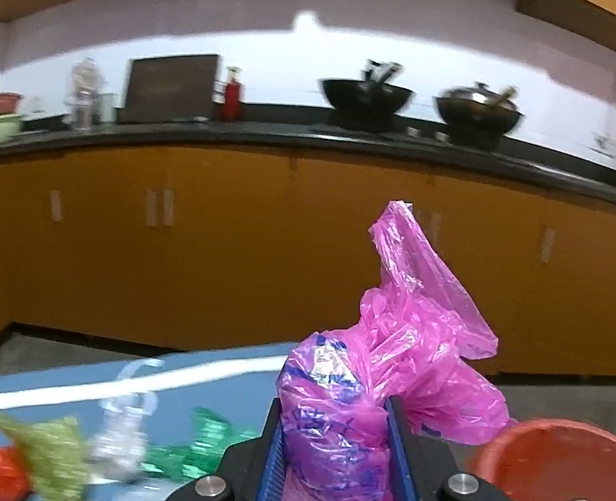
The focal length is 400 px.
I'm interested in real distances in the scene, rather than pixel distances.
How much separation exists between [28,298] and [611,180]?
8.399ft

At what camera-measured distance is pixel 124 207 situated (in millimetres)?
1126

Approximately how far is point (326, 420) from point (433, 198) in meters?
1.049

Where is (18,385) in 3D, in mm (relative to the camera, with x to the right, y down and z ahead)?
(-371, 151, 386)

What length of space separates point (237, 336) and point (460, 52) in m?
1.398

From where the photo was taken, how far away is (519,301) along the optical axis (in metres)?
1.141

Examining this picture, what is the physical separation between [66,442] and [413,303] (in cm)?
32.0

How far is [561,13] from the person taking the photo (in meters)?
1.188

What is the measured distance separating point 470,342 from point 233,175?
101.0 centimetres

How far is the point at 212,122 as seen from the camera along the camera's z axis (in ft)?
4.474

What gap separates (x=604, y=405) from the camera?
1117 millimetres

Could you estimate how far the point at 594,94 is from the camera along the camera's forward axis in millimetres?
1404

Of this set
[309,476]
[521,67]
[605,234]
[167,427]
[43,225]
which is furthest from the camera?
[521,67]

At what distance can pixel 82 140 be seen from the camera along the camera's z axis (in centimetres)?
107.2

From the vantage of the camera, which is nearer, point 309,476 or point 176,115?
point 309,476

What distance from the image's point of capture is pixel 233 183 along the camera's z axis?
109.2cm

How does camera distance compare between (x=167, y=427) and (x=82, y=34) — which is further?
(x=82, y=34)

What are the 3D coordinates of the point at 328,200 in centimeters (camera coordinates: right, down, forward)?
(5.5, -13.7, 109.3)

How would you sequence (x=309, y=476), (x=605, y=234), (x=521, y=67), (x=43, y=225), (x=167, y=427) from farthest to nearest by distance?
(x=521, y=67)
(x=43, y=225)
(x=605, y=234)
(x=167, y=427)
(x=309, y=476)

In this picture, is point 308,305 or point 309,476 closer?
point 309,476

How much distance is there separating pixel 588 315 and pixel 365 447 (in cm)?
142.1

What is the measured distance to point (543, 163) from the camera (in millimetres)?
1520

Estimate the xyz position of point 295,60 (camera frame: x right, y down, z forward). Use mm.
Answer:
(-62, -771, 1492)
